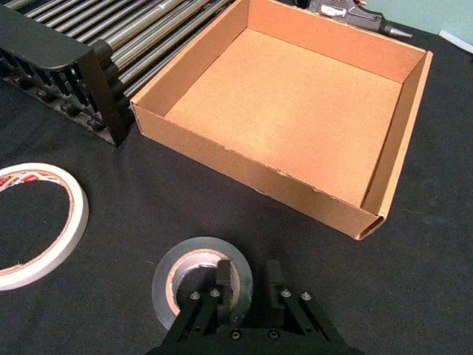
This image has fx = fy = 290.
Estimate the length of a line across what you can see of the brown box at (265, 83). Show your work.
Physical size ≈ 20.1 cm
Opposite edges: (187, 45), (405, 151)
Apparent size = √((405 − 187)² + (151 − 45)²) = 242 px
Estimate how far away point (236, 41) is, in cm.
33.2
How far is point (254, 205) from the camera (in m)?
0.225
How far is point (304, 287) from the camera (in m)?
0.194
